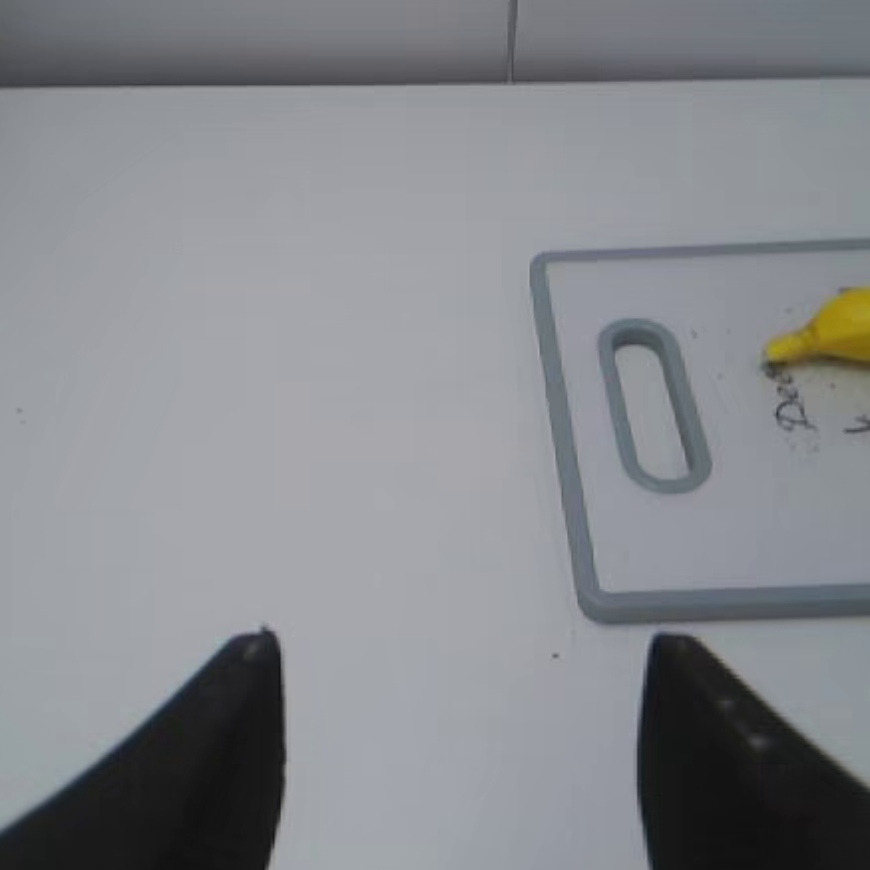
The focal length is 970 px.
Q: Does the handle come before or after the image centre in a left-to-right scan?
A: after
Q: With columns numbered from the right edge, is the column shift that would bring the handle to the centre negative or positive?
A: positive
